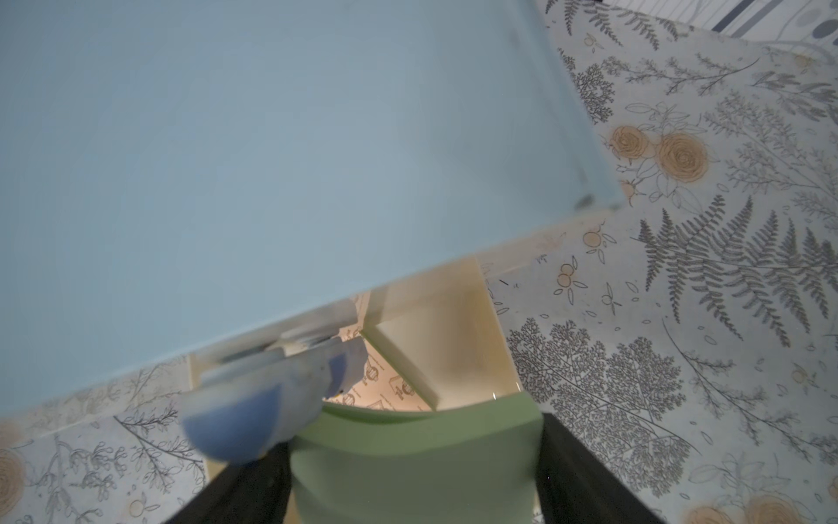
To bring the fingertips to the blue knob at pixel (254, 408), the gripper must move 0.032 m to the left, 0.038 m up and 0.023 m back.
